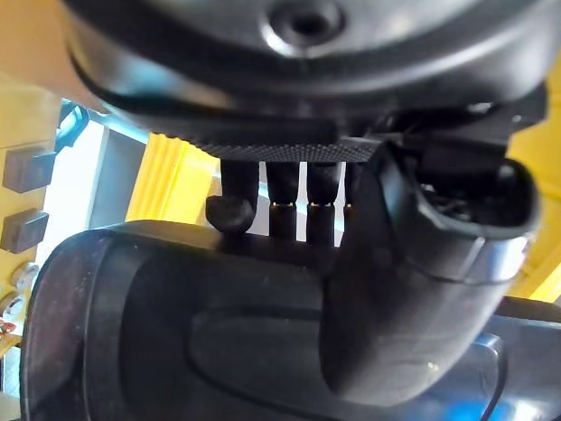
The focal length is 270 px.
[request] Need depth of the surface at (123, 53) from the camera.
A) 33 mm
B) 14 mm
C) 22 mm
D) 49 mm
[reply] D) 49 mm
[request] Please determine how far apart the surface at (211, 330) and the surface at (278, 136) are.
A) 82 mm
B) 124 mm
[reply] A) 82 mm
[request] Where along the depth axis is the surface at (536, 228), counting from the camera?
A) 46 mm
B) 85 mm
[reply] A) 46 mm
